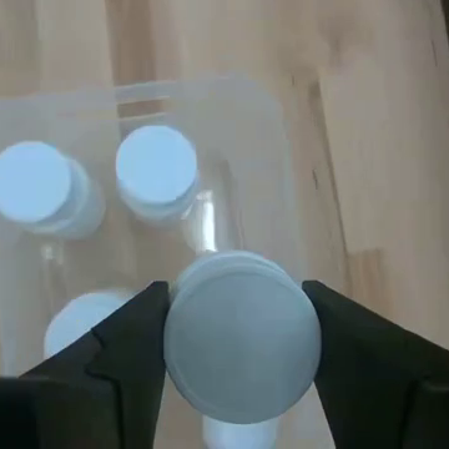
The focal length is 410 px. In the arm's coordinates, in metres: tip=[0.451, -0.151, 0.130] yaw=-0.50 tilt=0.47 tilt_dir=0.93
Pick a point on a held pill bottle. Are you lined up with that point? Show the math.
Held pill bottle: pixel (242, 336)
Where the gripper would land: (236, 296)
Error right in the image ≈ -0.002 m
Error up in the image ≈ -0.008 m
Image right, in the arm's axes = (cos(yaw), sin(yaw)) = (cos(-0.50), sin(-0.50)) = (0.878, -0.479)
Image up, in the arm's axes = (-sin(yaw), cos(yaw)) = (0.479, 0.878)
Move = error right × image right + error up × image up = -0.002 × (0.878, -0.479) + (-0.008) × (0.479, 0.878) = (-0.006, -0.006) m
Target = tip + move = (0.451, -0.151) + (-0.006, -0.006) = (0.445, -0.157) m
Length of the move = √((-0.006)² + (-0.006)²) = 0.008 m
Lined up (within 0.02 m)? 0.008 < 0.02, so yes
